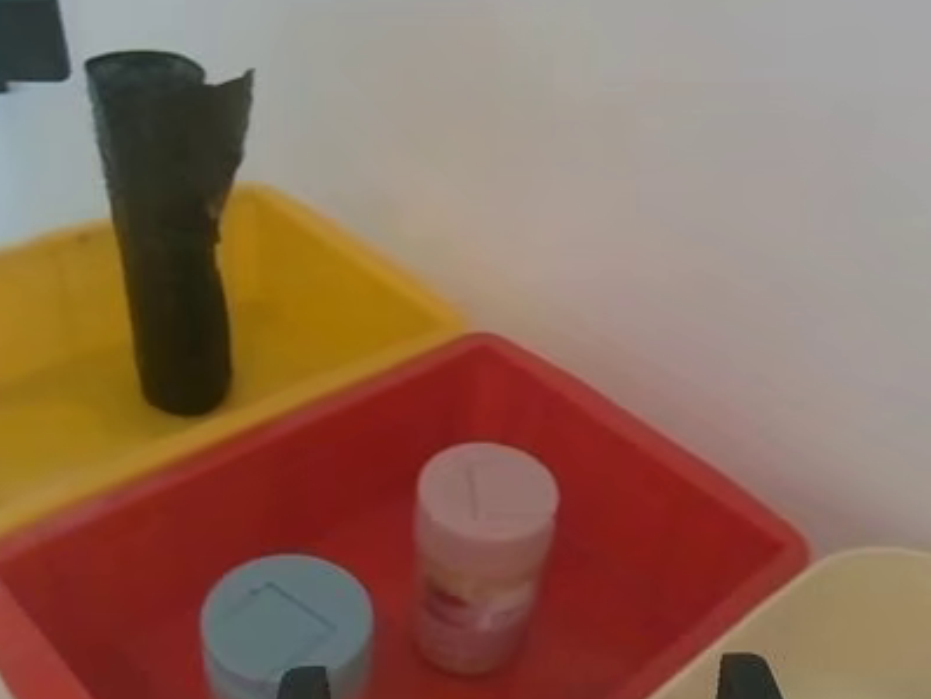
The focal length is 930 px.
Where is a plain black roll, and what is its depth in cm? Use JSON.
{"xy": [170, 130], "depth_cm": 36.1}
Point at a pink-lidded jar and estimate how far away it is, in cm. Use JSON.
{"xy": [488, 498], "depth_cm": 32.1}
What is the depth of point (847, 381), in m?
0.376
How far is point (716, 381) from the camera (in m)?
0.423
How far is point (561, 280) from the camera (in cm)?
46.4
